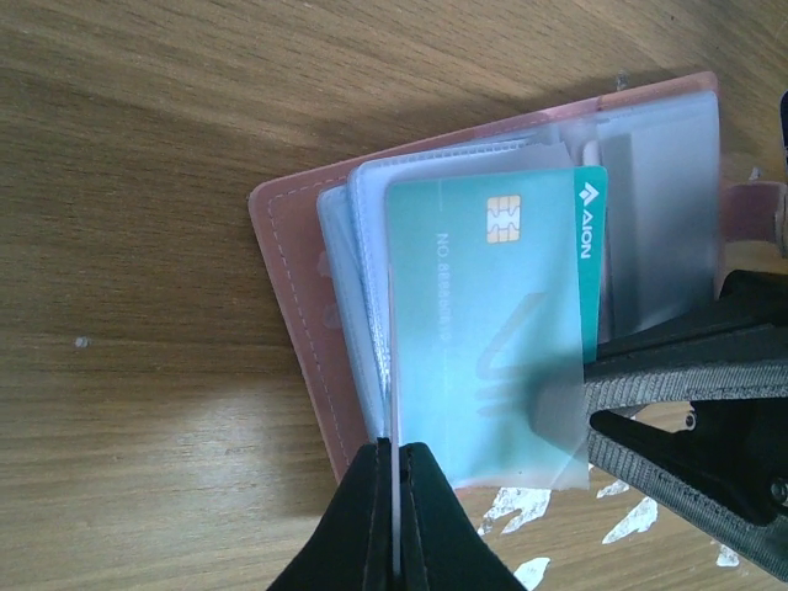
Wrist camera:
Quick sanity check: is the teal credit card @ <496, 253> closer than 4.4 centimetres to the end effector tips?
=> no
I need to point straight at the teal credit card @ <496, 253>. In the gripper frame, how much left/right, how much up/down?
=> right 2.4 centimetres and up 3.2 centimetres
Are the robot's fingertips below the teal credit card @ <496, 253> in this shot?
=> yes
